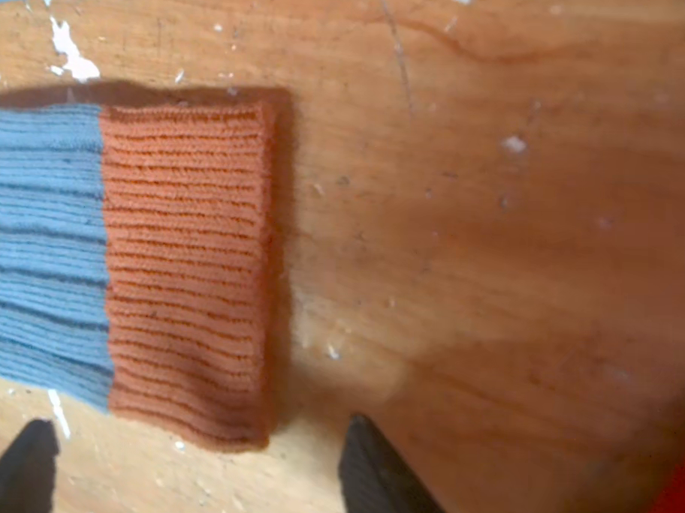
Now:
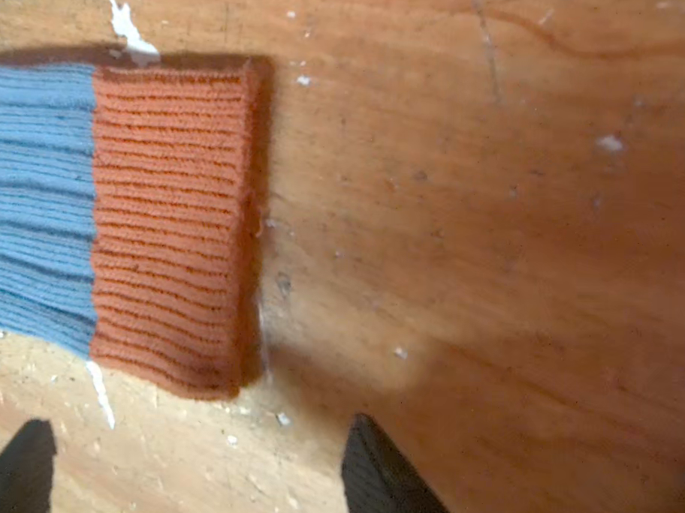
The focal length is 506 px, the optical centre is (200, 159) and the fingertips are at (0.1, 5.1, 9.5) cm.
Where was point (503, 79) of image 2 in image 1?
[414, 85]
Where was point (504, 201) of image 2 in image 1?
[421, 203]
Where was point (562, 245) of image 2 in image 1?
[475, 244]
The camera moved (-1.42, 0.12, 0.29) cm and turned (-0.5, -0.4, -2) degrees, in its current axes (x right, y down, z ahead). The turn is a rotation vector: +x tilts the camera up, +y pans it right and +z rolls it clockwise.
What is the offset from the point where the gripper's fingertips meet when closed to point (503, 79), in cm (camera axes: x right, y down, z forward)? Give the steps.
Same point in image 1: (414, 85)
Lens distortion: small
Without the rotation = (414, 85) rotated by (0.5, 0.4, 2) degrees = (421, 88)
Disparity in x = 421 - 503 = -82 px
Pixels from centre = 421 - 200 = 221 px
Depth = (focal length · move right - pixels from centre · move ahead) / disparity = (506 · (-1.42) - 221 · 0.29) / (-82) = (-718.52 - 64.09) / (-82) = -782.61 / (-82) = 9.5 cm
Right of the camera = (x - centre x) · depth / focal length = (503 - 200) · 9.5 / 506 = 5.7 cm
Down from the camera = (y - centre y) · depth / focal length = (79 - 159) · 9.5 / 506 = -1.5 cm
From the fingertips = (right, down, depth) - fingertips = (5.7, -1.5, 9.5) - (0.1, 5.1, 9.5) = (5.6, -6.6, 0.0) cm
Is that point where the fingertips would close? no
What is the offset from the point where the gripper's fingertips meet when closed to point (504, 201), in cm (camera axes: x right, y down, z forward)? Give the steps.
Same point in image 1: (421, 203)
Lens distortion: small
Without the rotation = (421, 203) rotated by (0.5, 0.4, 2) degrees = (423, 206)
Disparity in x = 423 - 504 = -81 px
Pixels from centre = 423 - 200 = 223 px
Depth = (focal length · move right - pixels from centre · move ahead) / disparity = (506 · (-1.42) - 223 · 0.29) / (-81) = (-718.52 - 64.67) / (-81) = -783.19 / (-81) = 9.7 cm
Right of the camera = (x - centre x) · depth / focal length = (504 - 200) · 9.7 / 506 = 5.8 cm
Down from the camera = (y - centre y) · depth / focal length = (201 - 159) · 9.7 / 506 = 0.8 cm
From the fingertips = (right, down, depth) - fingertips = (5.8, 0.8, 9.7) - (0.1, 5.1, 9.5) = (5.7, -4.3, 0.2) cm
Is that point where the fingertips would close? no
